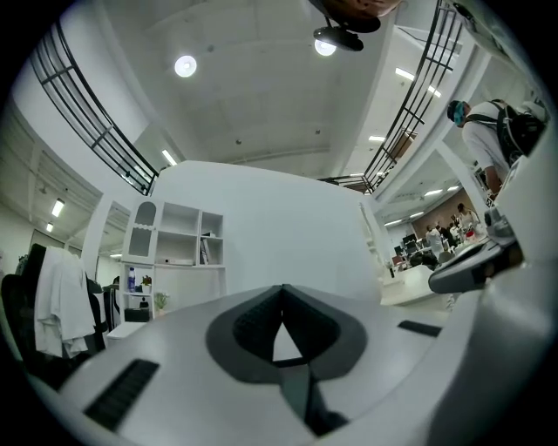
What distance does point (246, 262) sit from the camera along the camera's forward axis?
1.57 metres

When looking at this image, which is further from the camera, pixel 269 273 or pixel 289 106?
pixel 289 106

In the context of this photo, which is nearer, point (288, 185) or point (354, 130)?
point (288, 185)

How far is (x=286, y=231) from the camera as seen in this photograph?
1.74 metres

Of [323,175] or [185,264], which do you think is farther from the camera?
[323,175]

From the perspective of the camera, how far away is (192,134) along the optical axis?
3.61m

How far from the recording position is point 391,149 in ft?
8.97

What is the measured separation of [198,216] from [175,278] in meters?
0.98

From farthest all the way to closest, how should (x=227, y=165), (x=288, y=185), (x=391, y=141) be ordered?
(x=391, y=141) → (x=227, y=165) → (x=288, y=185)

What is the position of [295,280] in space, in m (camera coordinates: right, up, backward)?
(0.169, -0.684, -1.480)

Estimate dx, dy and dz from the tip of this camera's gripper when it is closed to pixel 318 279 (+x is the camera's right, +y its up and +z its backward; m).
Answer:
(0.445, -0.629, -1.365)

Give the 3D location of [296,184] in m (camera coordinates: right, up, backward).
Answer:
(0.257, 0.617, -2.059)

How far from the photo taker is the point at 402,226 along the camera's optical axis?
5710mm

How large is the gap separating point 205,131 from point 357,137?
5931mm

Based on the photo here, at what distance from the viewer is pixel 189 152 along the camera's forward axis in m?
3.71

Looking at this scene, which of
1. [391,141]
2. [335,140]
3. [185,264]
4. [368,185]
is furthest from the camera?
[335,140]

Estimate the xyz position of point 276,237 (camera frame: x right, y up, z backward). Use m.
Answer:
(-0.053, -0.195, -1.704)

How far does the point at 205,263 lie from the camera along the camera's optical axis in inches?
47.67

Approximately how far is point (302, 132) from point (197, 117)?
388.1 cm

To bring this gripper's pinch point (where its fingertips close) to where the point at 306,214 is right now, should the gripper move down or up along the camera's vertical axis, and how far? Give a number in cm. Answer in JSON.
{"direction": "up", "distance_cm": 16.4}

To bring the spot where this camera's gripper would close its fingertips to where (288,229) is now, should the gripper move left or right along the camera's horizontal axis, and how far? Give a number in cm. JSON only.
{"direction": "right", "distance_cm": 8.9}

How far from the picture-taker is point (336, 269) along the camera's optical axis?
1.51m

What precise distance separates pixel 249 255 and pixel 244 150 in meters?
4.93

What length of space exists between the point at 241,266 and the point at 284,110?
4.98 meters

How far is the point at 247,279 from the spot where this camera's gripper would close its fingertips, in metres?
1.57

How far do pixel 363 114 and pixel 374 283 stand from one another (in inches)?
223.23

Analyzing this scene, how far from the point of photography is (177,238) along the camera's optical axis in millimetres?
1168
